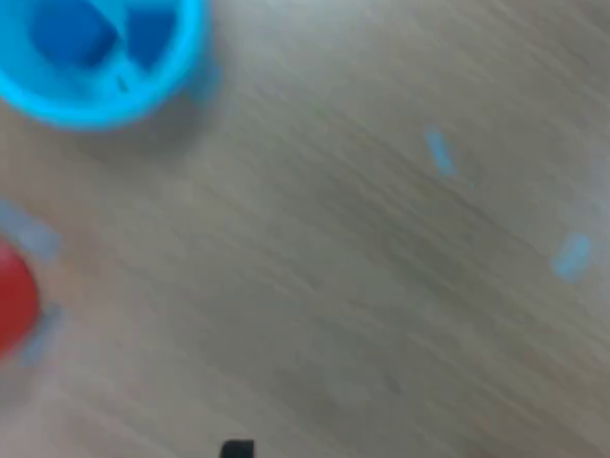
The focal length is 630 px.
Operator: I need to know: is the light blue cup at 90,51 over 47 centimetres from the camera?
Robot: No.
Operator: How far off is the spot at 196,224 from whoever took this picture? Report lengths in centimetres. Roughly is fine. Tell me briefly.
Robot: Maybe 35 centimetres.
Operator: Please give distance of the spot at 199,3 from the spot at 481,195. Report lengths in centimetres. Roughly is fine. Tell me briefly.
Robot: 17 centimetres or so.
